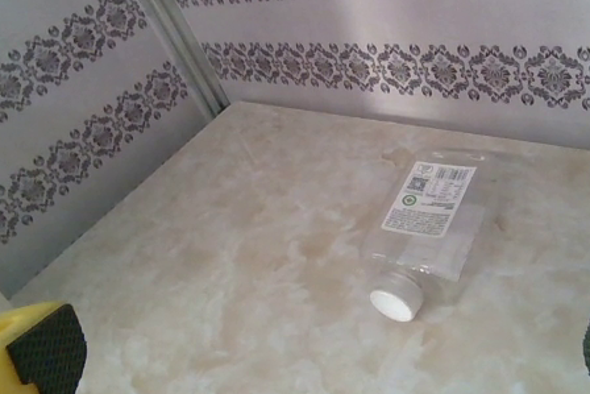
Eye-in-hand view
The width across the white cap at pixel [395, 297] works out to 4.0 centimeters.
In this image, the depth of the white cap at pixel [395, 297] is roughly 39.6 centimeters.
